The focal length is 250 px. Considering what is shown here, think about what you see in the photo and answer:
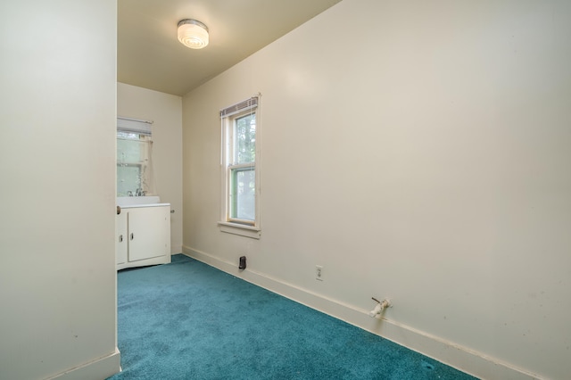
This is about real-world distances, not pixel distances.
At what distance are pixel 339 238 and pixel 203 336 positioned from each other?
1220 millimetres

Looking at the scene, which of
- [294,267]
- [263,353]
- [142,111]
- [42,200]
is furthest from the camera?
[142,111]

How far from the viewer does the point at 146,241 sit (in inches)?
134

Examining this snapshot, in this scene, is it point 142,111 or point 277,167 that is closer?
point 277,167

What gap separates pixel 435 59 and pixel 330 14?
3.28 feet

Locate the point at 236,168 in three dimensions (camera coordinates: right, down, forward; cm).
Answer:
(-61, -27, 316)

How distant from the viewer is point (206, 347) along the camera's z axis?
164cm

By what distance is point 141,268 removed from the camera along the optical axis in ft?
10.9

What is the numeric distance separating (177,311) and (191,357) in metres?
0.68

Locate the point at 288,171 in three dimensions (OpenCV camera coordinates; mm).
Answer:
(30, -177, 2451)

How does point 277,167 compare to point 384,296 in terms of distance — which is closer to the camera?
point 384,296

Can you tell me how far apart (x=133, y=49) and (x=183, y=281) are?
8.49ft

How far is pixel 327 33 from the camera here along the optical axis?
6.98 feet

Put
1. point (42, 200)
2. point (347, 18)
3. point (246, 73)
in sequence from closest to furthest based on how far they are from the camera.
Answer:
point (42, 200), point (347, 18), point (246, 73)

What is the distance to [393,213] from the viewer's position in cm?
176

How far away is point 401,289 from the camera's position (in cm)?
171

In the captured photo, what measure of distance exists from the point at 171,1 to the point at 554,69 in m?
2.52

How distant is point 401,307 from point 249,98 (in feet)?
8.06

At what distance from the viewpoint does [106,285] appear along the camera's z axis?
142 cm

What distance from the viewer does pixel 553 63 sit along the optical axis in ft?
4.03

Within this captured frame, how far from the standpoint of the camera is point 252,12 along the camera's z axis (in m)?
2.14

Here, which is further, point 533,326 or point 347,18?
point 347,18

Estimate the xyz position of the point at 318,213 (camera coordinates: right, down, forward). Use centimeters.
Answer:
(29, 21, 220)
